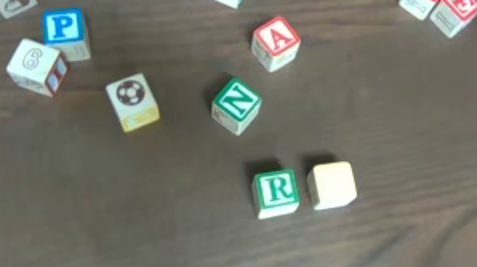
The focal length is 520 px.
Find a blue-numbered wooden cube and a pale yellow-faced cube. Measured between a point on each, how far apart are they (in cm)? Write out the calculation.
Blue-numbered wooden cube: at (64, 26), depth: about 40.3 cm
Pale yellow-faced cube: at (330, 178), depth: about 40.6 cm
Gap in the image plane: about 23.8 cm
Depth gap = 40.6 - 40.3 = 0.3 cm
Straight-line distance = sqrt(gap in the image plane^2 + depth gap^2) = sqrt(23.8^2 + 0.3^2) = 23.8 cm
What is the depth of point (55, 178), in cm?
39.7
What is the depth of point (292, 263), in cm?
41.1
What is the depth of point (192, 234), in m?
0.40
